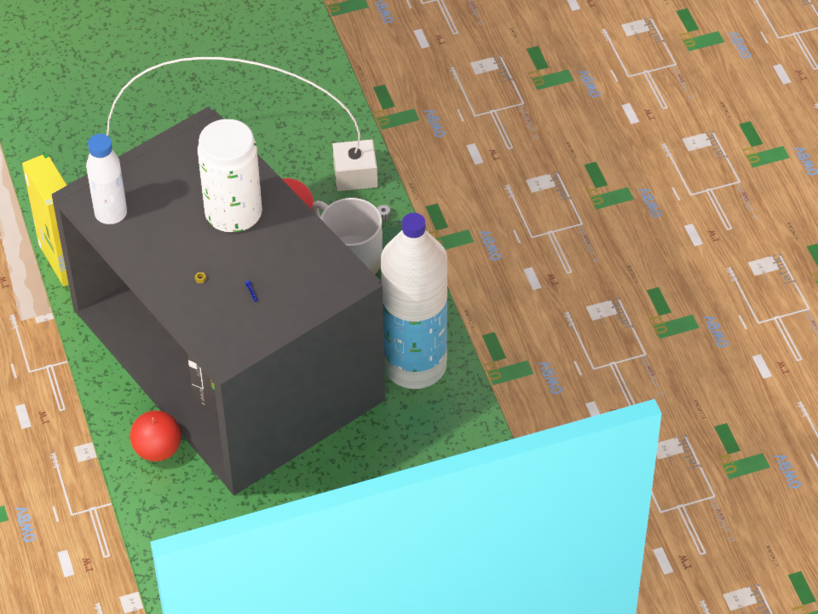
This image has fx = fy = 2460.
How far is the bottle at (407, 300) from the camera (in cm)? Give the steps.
Real size: about 8.5 cm
Opposite edges: (383, 300), (446, 300)
Size in pixels = 446 - 383 = 63 px
Distance = focal length * real size / size in pixels = 2460 * 8.5 / 63 = 331.9 cm
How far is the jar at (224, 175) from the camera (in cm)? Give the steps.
Real size: about 7.3 cm
Opposite edges: (201, 178), (258, 173)
Size in pixels = sqrt((258 - 201)^2 + (178 - 173)^2) = 57 px
Distance = focal length * real size / size in pixels = 2460 * 7.3 / 57 = 315.1 cm
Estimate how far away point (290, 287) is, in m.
3.190
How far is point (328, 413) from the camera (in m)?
3.317
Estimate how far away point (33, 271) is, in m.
4.463
